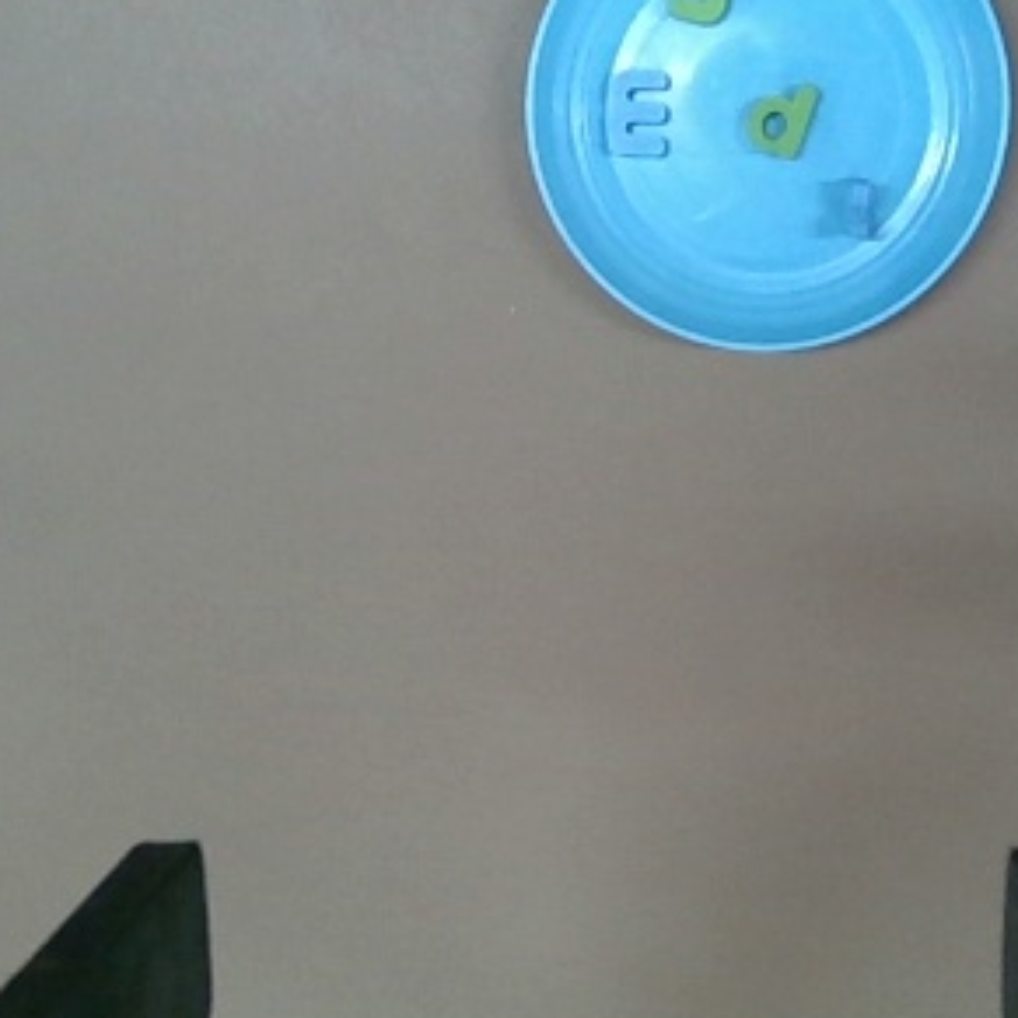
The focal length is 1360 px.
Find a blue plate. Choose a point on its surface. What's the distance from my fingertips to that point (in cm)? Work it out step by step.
Where the fingertips would meet: pixel (604, 926), depth ≈ 16.4 cm
Blue plate: pixel (767, 103), depth ≈ 57.6 cm
Forward = object depth - fingertip depth = 57.6 - 16.4 = 41.2 cm
Right of the fingertips ≈ 4.3 cm
Down from the fingertips ≈ -19.4 cm
Total distance = sqrt(forward^2 + right^2 + down^2) = sqrt(41.2^2 + 4.3^2 + (-19.4)^2) = 45.7 cm
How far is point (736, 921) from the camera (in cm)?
65.8
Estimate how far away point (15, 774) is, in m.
0.661
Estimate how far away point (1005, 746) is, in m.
0.634
